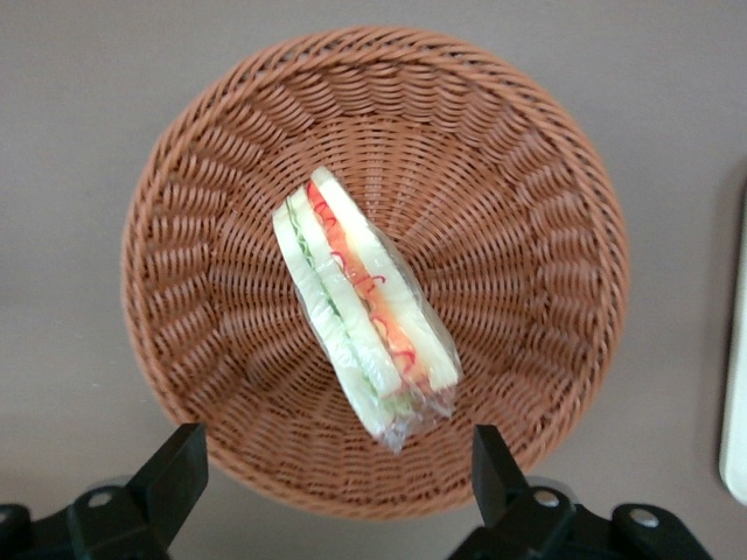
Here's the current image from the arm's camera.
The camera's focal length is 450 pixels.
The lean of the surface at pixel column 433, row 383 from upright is 68 degrees.
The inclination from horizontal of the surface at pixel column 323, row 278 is 43 degrees.
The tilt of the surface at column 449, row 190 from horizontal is 7 degrees.
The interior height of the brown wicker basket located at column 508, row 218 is 4.5 centimeters.
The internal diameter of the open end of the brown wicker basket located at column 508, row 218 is 27.2 centimeters.
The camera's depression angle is 78 degrees.
